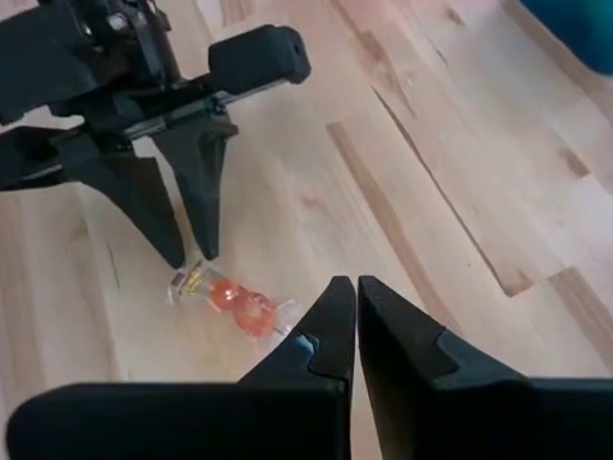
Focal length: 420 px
Query: need distance the point at [373, 148] to the candy located at [236, 304]
Result: 13.4 centimetres
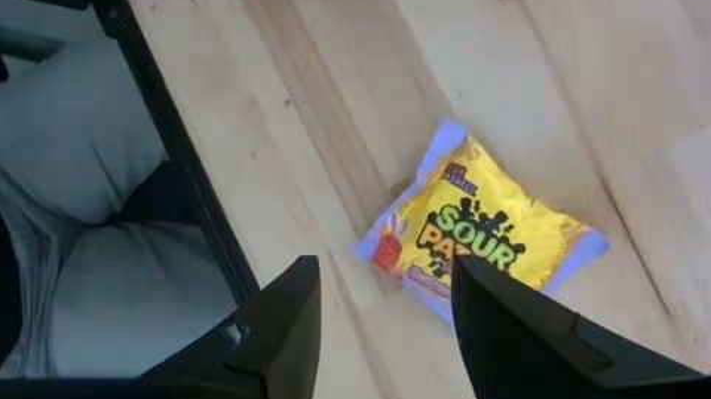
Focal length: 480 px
Query: need distance the point at [279, 122] to the yellow square candy packet located at [481, 232]
Result: 11.8 centimetres
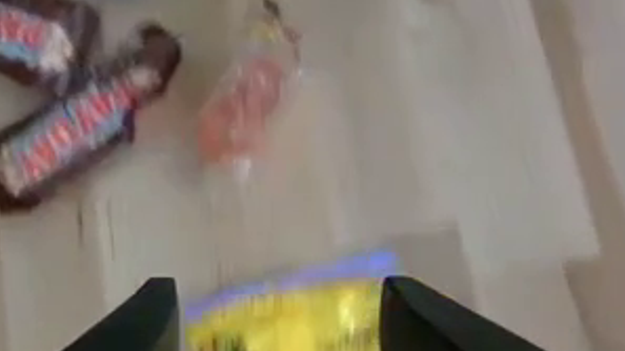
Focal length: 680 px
Query: need distance the point at [607, 349] to the point at [7, 343]
Result: 21.7 centimetres
